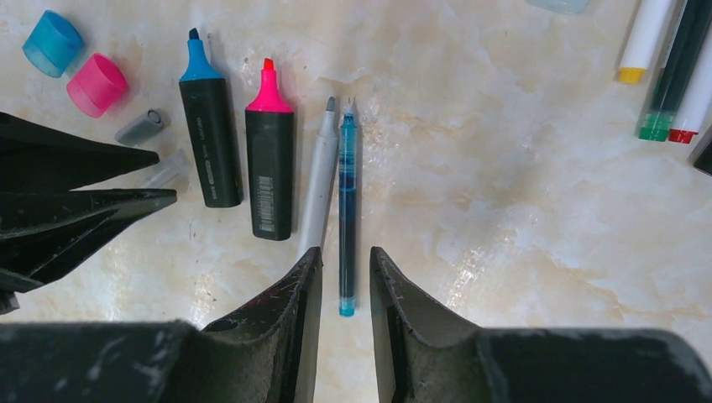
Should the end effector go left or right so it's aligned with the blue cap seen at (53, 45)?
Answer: left
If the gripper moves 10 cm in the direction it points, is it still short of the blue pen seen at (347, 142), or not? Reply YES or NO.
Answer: NO
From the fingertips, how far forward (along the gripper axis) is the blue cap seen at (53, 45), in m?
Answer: 0.137
